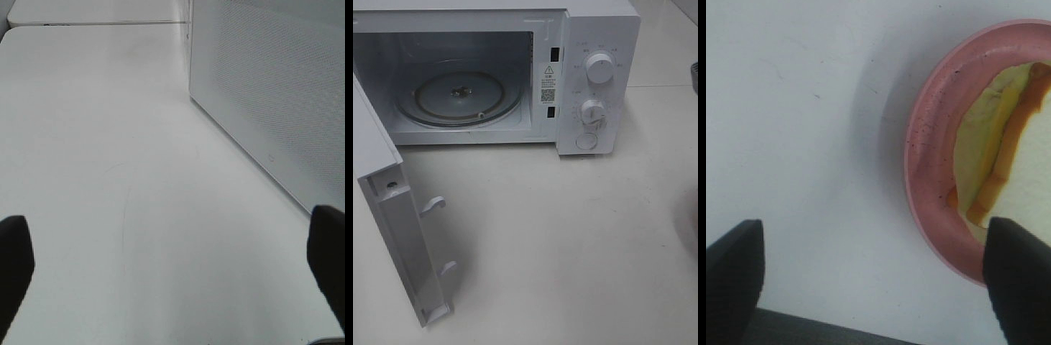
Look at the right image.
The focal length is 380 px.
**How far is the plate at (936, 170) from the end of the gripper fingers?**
19.7 cm

